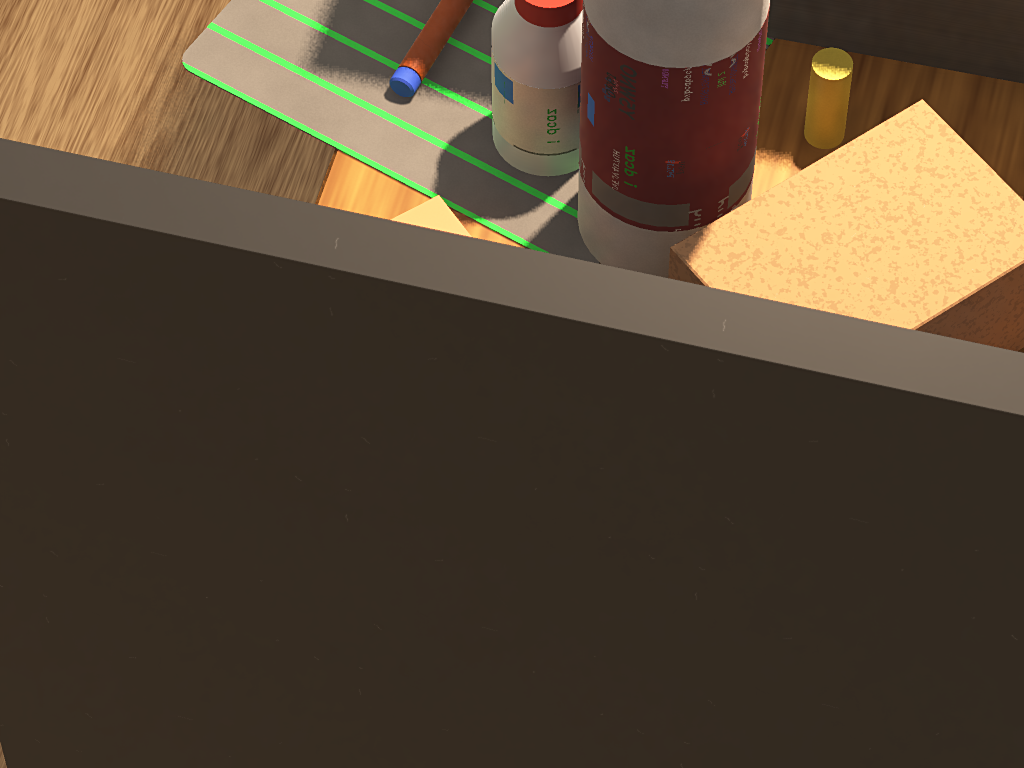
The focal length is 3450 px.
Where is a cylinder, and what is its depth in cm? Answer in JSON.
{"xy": [828, 98], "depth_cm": 152.2}
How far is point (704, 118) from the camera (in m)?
1.41
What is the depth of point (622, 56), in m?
1.39
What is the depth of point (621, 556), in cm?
103.4
